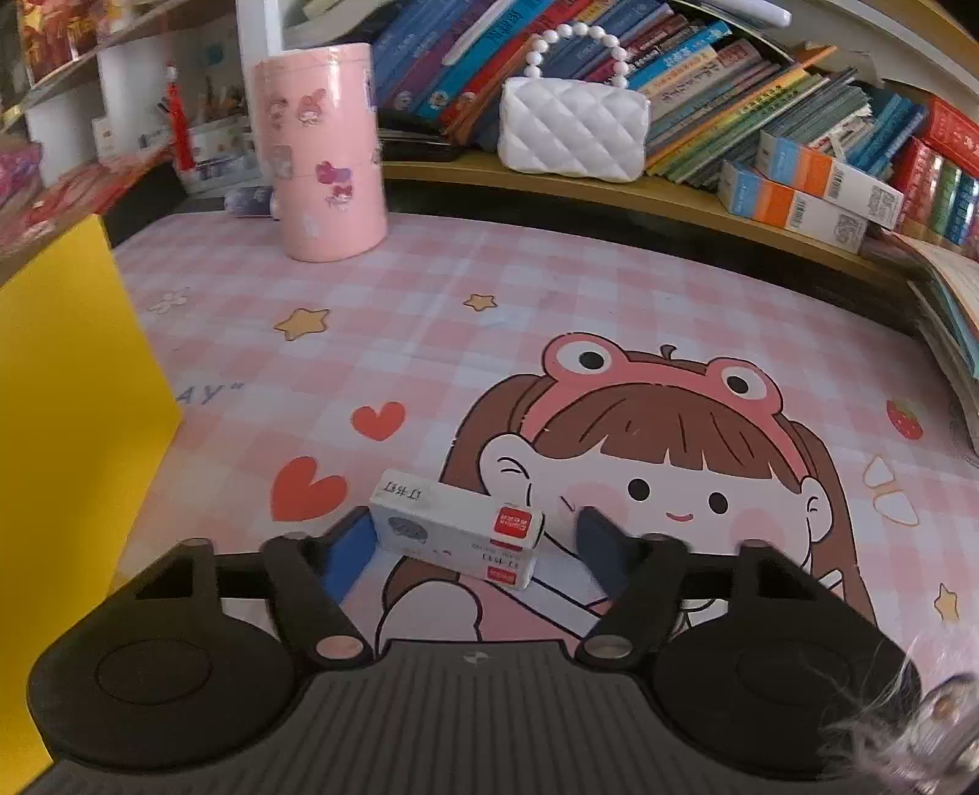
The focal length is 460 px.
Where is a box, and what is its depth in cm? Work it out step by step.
Position in the image: (464, 531)
Opposite edges: (369, 503), (535, 552)
Apparent size = √((535 - 369)² + (552 - 503)²) = 173 px
True size ≈ 5.5 cm
Depth = focal length × true size / apparent size = 460 × 5.5 / 173 = 14.6 cm
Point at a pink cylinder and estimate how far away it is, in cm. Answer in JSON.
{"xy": [317, 122], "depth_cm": 25.1}
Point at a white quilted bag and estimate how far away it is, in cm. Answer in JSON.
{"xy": [573, 128], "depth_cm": 31.9}
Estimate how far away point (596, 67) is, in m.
0.30
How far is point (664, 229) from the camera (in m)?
0.36
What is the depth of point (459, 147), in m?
0.40
